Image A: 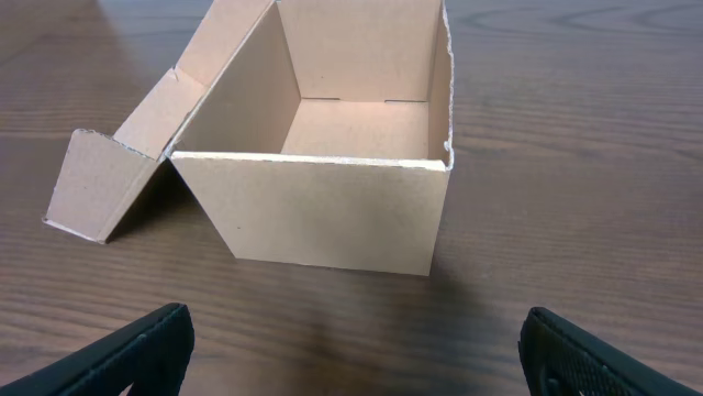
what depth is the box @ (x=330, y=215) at About 191 millimetres.
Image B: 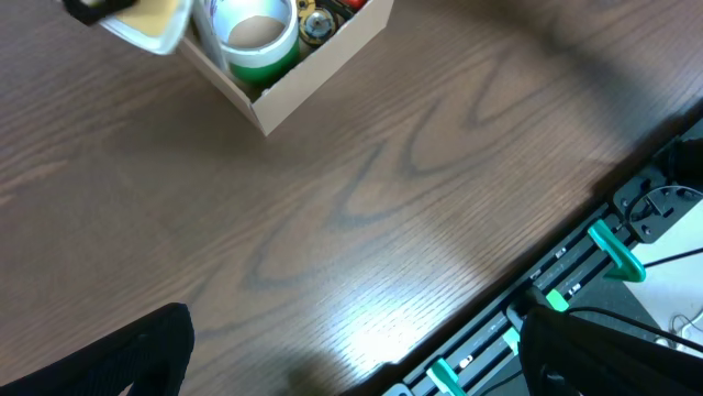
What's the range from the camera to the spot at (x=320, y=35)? About 402 millimetres.
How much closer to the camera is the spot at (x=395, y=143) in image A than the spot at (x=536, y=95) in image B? 109 millimetres.
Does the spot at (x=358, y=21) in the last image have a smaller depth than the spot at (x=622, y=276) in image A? No.
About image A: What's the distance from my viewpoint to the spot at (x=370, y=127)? About 332 millimetres.
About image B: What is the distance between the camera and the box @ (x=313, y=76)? About 360 millimetres.
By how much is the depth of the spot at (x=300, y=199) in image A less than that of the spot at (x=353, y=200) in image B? 208 millimetres.
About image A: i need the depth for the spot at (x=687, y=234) About 237 millimetres.
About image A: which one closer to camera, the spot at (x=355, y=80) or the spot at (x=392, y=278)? The spot at (x=392, y=278).
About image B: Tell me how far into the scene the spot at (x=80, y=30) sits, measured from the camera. About 385 millimetres.
